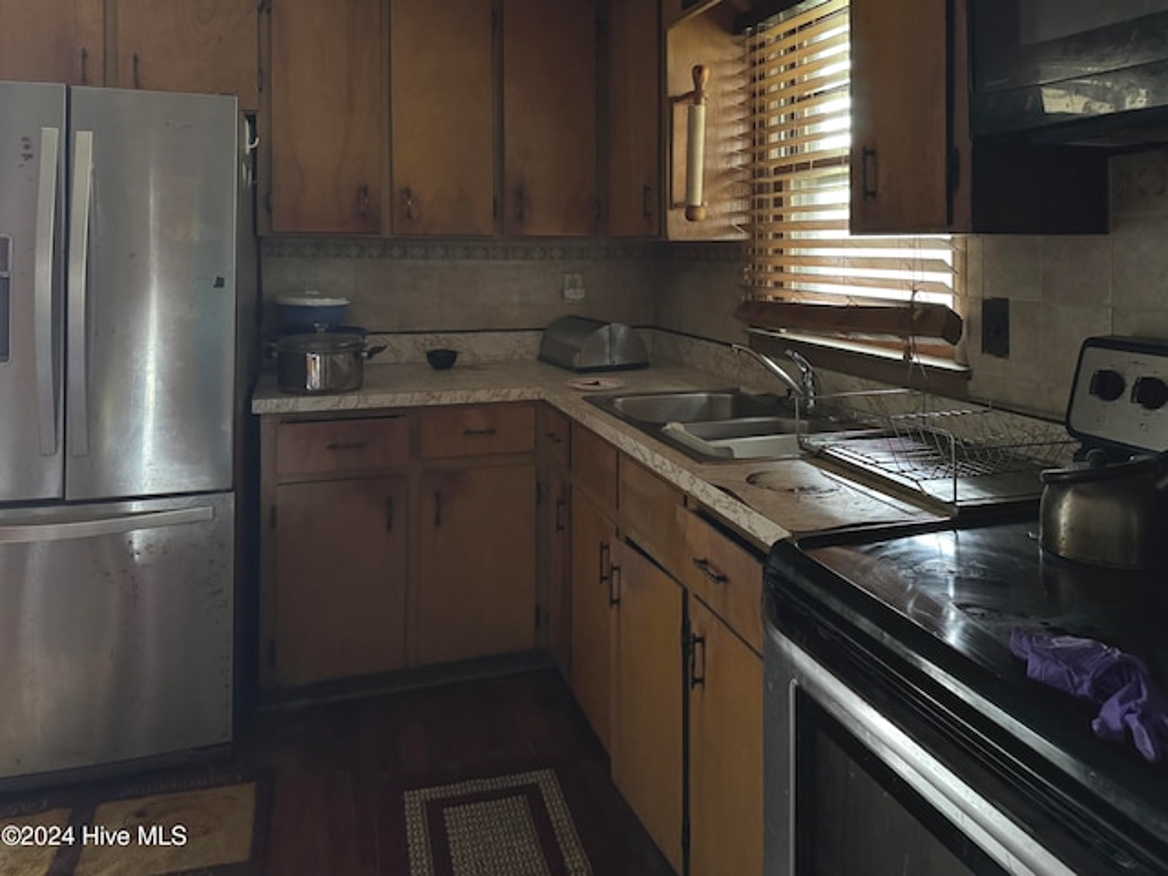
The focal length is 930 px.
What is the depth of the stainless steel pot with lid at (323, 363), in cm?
267.6
